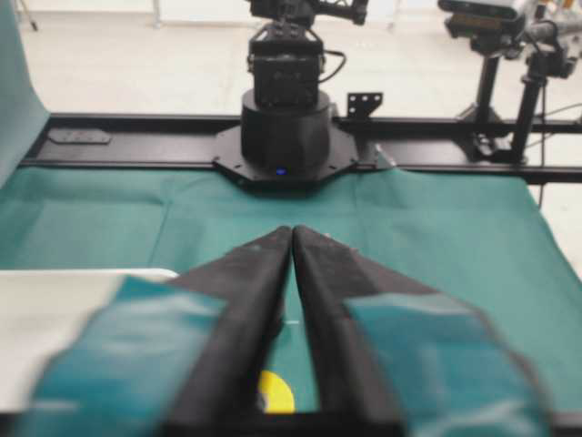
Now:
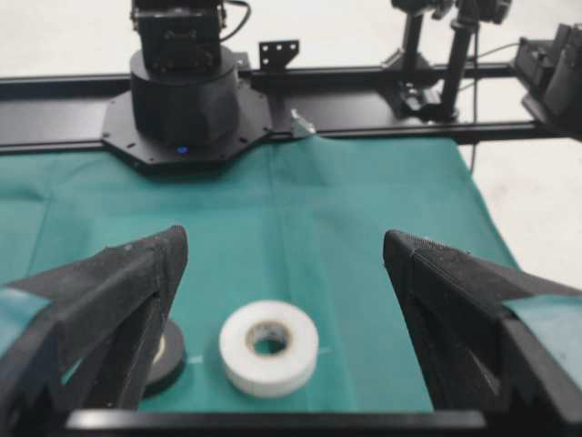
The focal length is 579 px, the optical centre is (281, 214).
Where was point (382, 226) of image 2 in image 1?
[454, 242]
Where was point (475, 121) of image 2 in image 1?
[542, 165]
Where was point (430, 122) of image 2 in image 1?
[501, 164]
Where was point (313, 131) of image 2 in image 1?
[394, 164]
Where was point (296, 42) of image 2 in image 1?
[380, 94]
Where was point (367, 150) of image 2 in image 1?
[442, 183]
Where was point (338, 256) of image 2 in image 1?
[415, 261]
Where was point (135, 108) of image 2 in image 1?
[242, 137]
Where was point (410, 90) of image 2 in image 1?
[482, 140]
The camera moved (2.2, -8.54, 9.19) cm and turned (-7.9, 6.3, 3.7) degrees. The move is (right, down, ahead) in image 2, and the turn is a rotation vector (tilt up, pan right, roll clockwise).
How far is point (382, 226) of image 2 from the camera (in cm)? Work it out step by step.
Match in image 1: (454, 242)
Lens distortion: small
Corrected for the turn = (454, 242) rotated by (7.9, -6.3, -3.7) degrees = (386, 153)
Parallax in y = 153 - 226 = -73 px
Pixels from centre = 153 - 214 = -61 px
Depth = (focal length * move down - pixels from centre * move ahead) / parallax = (579 * (-8.54) - (-61) * 9.19) / (-73) = (-4944.66 - (-560.59)) / (-73) = -4384.07 / (-73) = 60.1 cm
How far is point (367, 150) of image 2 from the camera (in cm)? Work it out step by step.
Match in image 1: (442, 183)
Lens distortion: small
Corrected for the turn = (442, 183) rotated by (7.9, -6.3, -3.7) degrees = (373, 95)
Parallax in y = 95 - 150 = -55 px
Pixels from centre = 95 - 214 = -119 px
Depth = (focal length * move down - pixels from centre * move ahead) / parallax = (579 * (-8.54) - (-119) * 9.19) / (-55) = (-4944.66 - (-1093.61)) / (-55) = -3851.05 / (-55) = 70.0 cm
